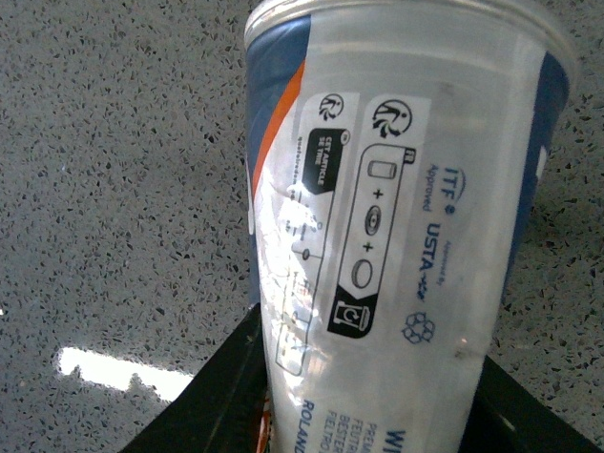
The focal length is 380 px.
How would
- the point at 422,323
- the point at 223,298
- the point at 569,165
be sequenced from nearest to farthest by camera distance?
the point at 422,323 → the point at 569,165 → the point at 223,298

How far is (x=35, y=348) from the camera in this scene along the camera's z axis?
0.579 feet

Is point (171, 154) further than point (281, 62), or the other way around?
point (171, 154)

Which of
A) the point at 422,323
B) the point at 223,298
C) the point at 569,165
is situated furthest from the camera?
the point at 223,298

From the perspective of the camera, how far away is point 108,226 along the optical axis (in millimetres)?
164

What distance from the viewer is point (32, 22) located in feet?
0.572

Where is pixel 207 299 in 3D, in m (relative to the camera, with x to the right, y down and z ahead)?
(-0.038, 0.029, 0.152)

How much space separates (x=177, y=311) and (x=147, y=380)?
0.112 ft

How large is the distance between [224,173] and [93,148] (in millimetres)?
65

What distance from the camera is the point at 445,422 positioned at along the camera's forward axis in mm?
61

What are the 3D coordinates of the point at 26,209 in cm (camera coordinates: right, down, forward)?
(-12.9, -0.8, 17.6)

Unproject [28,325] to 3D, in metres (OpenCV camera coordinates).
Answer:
(-0.129, 0.047, 0.177)

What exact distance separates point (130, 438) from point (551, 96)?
19.1 centimetres

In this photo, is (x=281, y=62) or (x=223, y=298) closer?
(x=281, y=62)

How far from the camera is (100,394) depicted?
0.547 feet

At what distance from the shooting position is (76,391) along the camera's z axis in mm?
170

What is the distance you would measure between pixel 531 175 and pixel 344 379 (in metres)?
0.046

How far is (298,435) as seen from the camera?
0.064 metres

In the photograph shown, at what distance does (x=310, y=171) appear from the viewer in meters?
0.064

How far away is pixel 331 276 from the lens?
0.062 m

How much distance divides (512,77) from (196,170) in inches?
4.67

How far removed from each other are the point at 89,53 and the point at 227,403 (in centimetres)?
16.8
